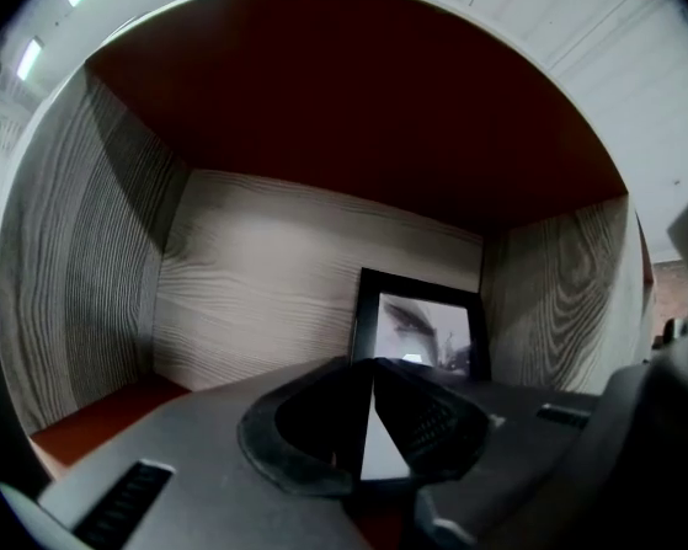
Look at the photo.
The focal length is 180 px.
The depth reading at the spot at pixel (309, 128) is 3 inches.
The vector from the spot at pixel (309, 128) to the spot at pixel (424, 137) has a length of 2 inches.
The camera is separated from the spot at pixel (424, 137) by 3 inches.
